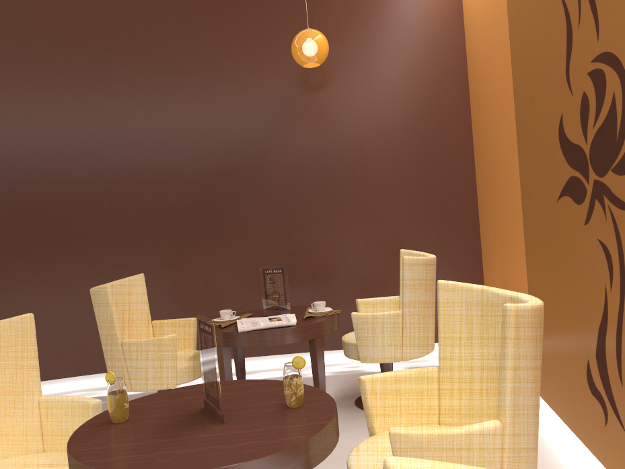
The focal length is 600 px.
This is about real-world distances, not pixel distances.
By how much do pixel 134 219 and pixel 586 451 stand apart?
3909 millimetres

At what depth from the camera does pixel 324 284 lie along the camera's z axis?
17.5 ft

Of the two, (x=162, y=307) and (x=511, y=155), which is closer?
(x=511, y=155)

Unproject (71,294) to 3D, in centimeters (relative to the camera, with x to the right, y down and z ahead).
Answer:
(-210, 52, 518)

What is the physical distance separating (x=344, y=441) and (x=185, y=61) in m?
3.52

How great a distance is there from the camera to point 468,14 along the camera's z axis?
493 cm

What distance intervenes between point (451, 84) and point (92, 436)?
4.28 meters

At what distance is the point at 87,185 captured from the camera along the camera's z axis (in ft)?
17.1

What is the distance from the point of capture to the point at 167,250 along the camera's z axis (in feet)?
17.4

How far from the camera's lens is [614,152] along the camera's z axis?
88.6 inches

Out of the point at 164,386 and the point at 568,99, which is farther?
the point at 164,386

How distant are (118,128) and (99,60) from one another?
1.99 ft

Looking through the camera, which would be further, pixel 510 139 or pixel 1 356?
pixel 510 139

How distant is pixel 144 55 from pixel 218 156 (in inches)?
42.7

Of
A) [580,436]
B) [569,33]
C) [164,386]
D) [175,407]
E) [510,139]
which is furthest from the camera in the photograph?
[510,139]

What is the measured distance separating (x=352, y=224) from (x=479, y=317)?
3.09m

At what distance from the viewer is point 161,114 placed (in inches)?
207

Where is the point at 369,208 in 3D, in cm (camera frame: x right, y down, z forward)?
(51, -23, 529)

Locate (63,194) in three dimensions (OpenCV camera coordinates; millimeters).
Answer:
(-2154, -349, 5163)

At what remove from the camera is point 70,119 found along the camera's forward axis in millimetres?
5165

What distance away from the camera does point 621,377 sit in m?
2.36

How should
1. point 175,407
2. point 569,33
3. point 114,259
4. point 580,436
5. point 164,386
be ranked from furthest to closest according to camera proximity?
point 114,259, point 164,386, point 580,436, point 569,33, point 175,407

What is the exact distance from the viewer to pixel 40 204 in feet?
16.8
